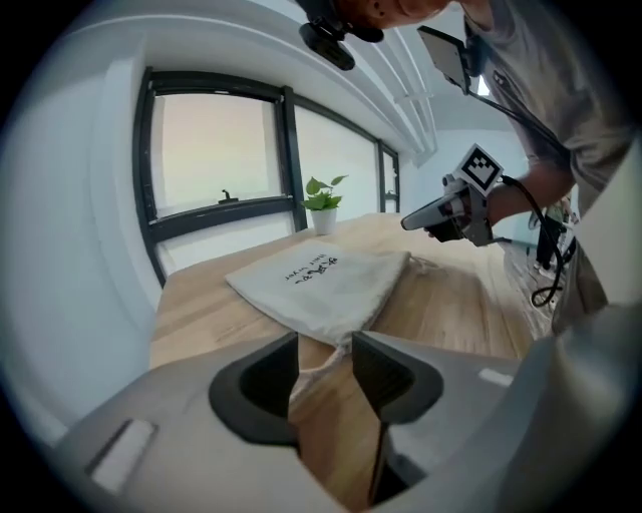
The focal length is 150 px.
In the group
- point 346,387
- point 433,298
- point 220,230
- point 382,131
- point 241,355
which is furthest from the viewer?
point 382,131

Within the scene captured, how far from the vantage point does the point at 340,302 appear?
17.5cm

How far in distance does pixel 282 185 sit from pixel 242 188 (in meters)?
0.283

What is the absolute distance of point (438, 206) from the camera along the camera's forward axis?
19.7 centimetres

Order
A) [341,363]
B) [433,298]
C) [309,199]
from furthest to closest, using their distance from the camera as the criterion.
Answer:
[309,199], [433,298], [341,363]

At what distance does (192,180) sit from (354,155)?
5.196 feet

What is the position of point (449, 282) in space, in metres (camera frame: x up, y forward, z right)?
(-0.038, 0.198, 0.201)

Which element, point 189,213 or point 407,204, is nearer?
point 189,213

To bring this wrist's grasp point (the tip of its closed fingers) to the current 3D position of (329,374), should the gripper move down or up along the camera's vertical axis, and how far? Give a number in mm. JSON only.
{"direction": "down", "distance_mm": 42}

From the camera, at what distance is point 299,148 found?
0.979 meters

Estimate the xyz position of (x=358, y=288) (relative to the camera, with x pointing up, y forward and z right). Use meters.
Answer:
(-0.040, 0.197, 0.047)

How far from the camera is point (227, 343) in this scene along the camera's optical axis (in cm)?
13.9

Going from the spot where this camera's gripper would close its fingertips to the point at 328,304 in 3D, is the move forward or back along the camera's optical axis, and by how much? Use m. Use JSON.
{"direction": "forward", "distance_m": 0.064}

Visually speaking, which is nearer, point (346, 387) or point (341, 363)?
point (346, 387)

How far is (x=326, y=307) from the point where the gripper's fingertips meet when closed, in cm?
6.0

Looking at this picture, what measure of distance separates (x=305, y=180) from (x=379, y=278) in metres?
1.089

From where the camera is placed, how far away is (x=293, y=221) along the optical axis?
108.6 cm

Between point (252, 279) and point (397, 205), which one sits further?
point (397, 205)

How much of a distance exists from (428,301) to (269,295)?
220mm

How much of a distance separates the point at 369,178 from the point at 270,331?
2.139 meters

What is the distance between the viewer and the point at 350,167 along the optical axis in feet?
4.876

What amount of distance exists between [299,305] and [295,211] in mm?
946

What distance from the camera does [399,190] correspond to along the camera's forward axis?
2.620 metres

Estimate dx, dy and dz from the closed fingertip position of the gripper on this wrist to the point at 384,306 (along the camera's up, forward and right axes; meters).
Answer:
(-0.006, 0.066, 0.069)

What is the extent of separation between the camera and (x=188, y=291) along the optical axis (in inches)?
10.03

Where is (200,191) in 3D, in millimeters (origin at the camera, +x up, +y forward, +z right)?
(349, 622, -642)

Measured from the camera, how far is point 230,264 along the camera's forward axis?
0.387 metres
